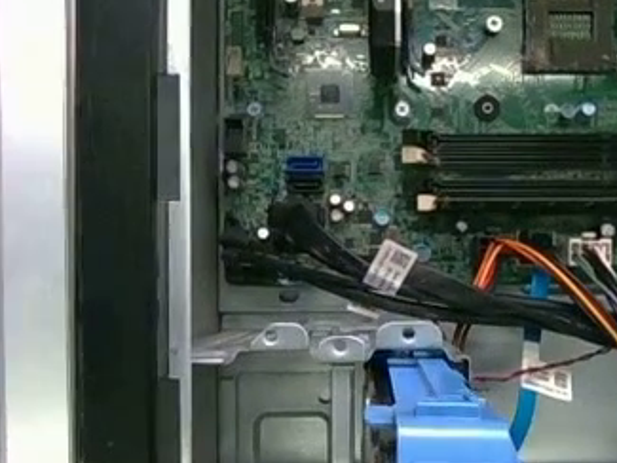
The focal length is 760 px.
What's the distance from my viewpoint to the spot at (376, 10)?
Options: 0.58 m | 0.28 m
0.28 m
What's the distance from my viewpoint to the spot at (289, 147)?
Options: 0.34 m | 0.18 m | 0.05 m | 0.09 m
0.34 m
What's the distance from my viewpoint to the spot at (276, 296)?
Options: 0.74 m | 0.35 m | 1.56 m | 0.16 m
0.35 m
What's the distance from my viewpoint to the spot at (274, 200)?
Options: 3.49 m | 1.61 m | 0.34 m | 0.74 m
0.34 m
